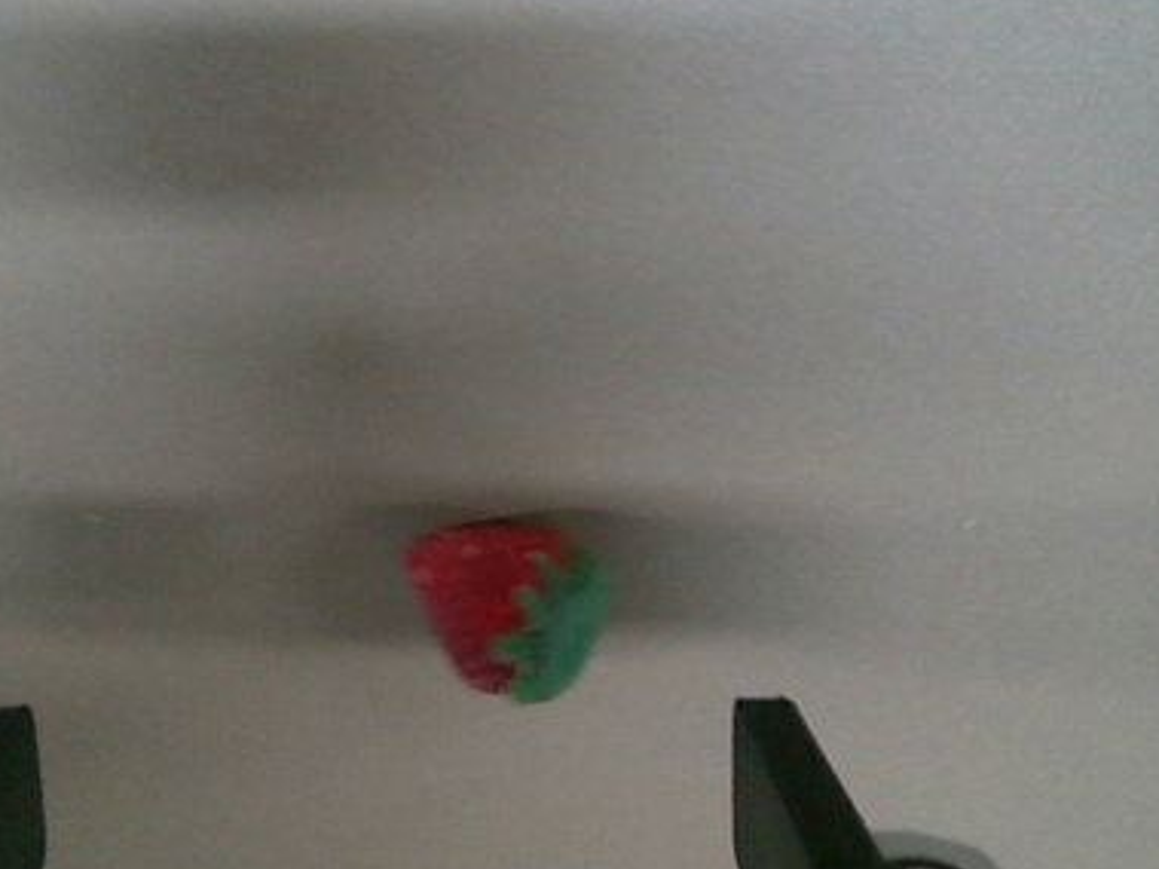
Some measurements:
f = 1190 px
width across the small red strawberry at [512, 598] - 0.032 metres.
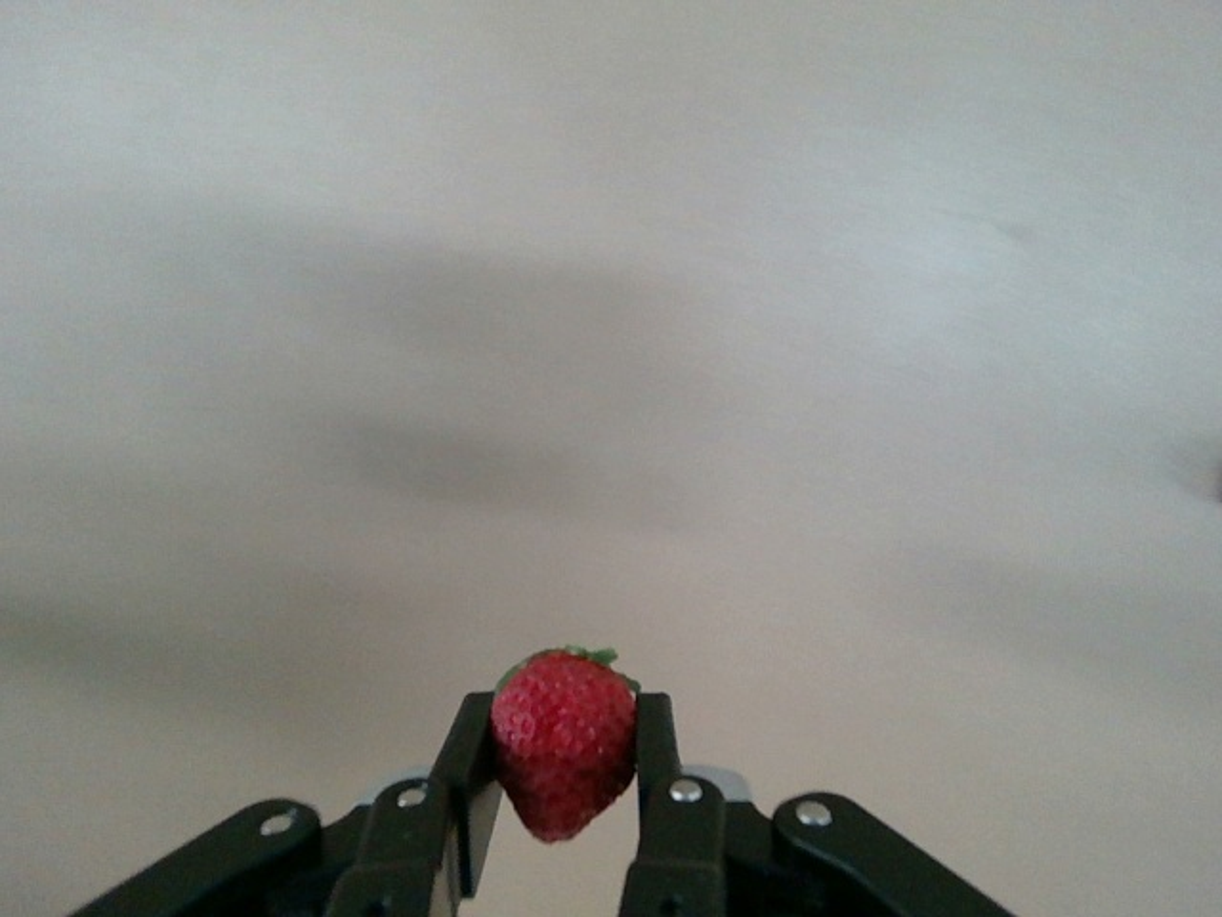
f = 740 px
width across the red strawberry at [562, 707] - 0.026 metres.
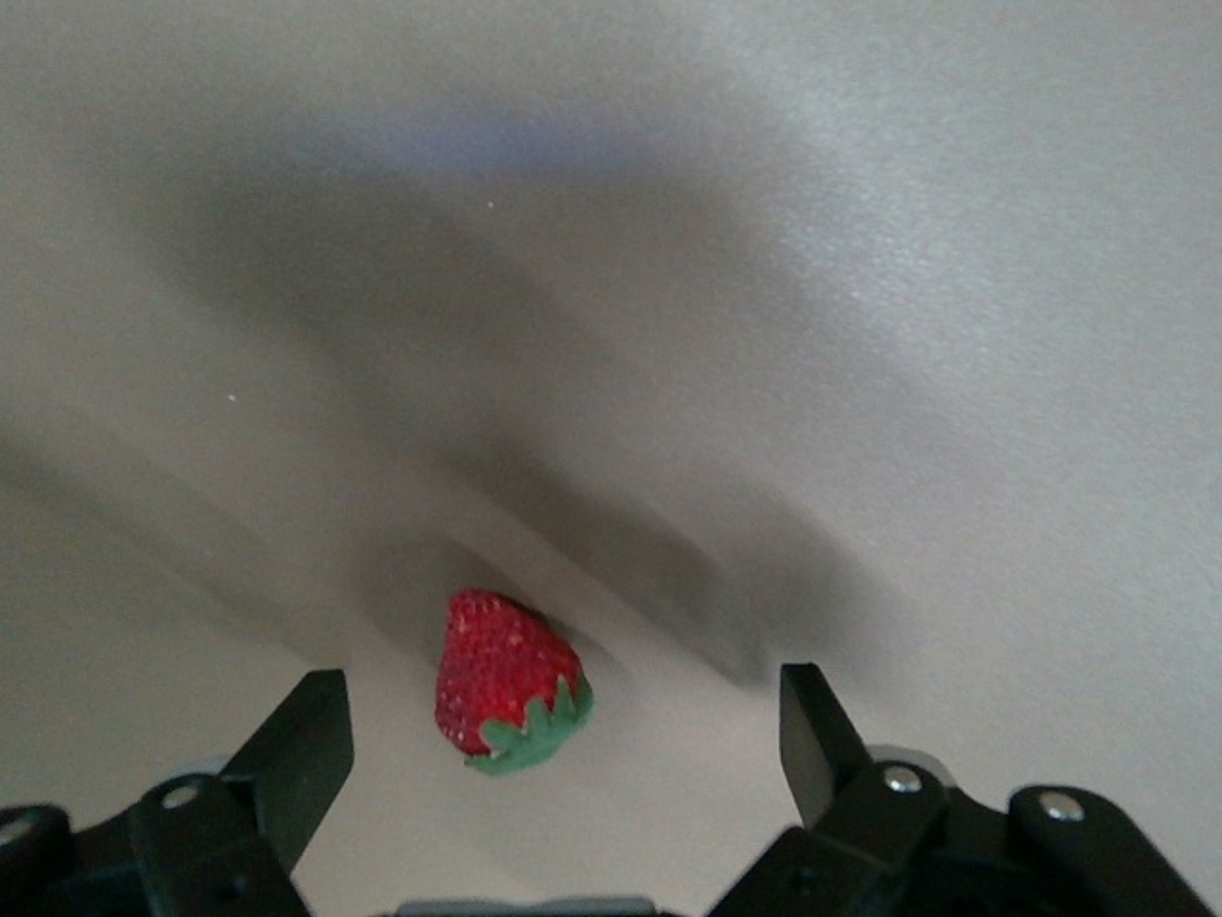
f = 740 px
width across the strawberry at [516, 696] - 0.033 metres.
